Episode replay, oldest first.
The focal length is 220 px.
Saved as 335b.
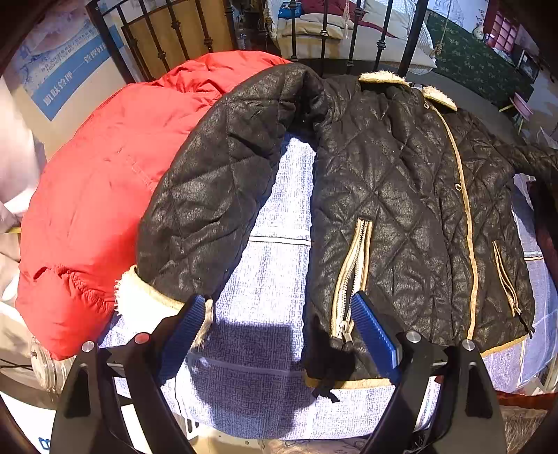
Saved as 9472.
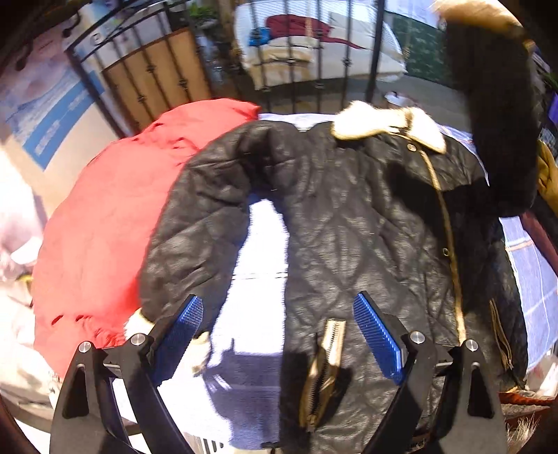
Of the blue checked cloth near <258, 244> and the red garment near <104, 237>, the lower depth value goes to the red garment.
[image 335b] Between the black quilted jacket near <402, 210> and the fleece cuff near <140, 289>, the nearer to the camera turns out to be the fleece cuff.
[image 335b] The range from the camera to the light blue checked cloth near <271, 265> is 252 millimetres.
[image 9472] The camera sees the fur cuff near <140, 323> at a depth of 212 millimetres.
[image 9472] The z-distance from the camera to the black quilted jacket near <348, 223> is 276 millimetres.
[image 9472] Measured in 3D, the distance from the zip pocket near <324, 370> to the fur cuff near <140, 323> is 226 millimetres.
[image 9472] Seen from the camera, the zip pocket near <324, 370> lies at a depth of 198 millimetres.
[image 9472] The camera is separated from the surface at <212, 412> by 214 millimetres.
